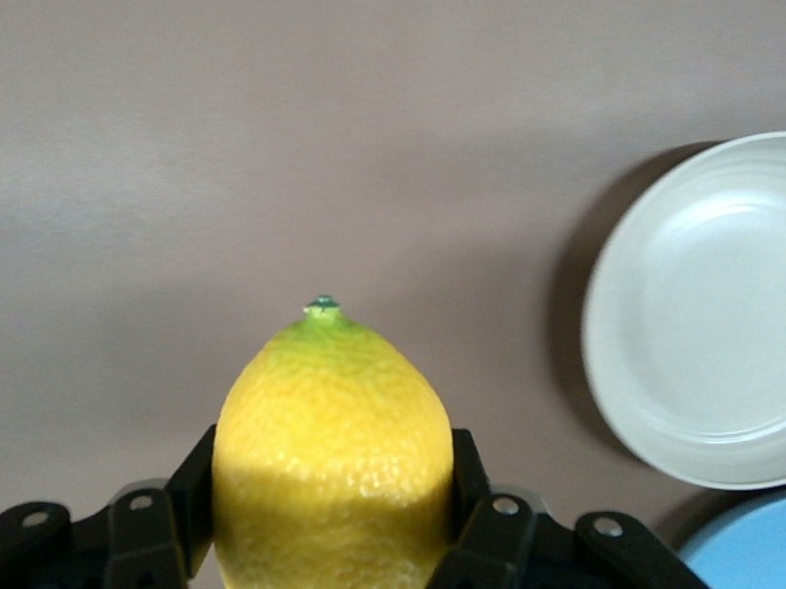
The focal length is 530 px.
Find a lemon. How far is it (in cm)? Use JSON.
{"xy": [333, 455], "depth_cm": 10.7}
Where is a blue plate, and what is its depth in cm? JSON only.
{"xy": [755, 547], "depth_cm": 31.3}
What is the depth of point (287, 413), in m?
0.113
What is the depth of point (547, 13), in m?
0.268
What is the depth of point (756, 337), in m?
0.287
